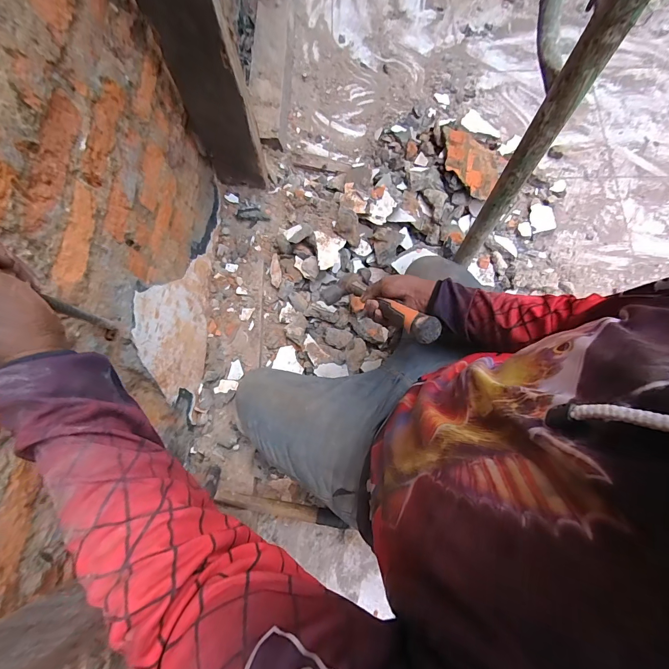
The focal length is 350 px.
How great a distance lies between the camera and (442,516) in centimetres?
20.8

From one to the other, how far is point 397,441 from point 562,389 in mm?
175

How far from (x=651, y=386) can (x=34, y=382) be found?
37.7cm

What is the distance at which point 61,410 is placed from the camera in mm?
259

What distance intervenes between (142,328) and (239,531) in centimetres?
39.7

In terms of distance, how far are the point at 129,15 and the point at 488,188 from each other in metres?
0.773

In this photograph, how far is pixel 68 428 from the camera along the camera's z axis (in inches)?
10.09

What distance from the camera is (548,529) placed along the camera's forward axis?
0.162 m

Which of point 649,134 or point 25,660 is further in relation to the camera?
point 649,134

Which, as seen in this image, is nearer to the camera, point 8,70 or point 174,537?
point 174,537

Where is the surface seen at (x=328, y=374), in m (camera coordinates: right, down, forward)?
(-0.013, 0.090, 0.780)

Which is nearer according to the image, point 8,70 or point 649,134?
point 8,70

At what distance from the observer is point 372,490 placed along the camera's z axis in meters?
0.386

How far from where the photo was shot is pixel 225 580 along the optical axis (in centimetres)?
24.0

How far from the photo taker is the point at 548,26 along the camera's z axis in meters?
0.460

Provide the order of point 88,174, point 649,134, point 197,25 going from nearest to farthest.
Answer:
point 88,174 < point 197,25 < point 649,134

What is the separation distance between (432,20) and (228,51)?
897 mm

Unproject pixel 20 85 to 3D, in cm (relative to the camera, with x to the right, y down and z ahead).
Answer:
(-32.6, -25.8, 38.0)

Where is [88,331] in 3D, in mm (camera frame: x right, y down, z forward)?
(-329, -3, 480)

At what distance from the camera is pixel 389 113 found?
1.043m

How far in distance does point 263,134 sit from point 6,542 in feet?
3.124

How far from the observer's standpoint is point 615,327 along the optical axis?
0.746 feet

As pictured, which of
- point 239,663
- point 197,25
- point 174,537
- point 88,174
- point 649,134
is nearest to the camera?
point 239,663
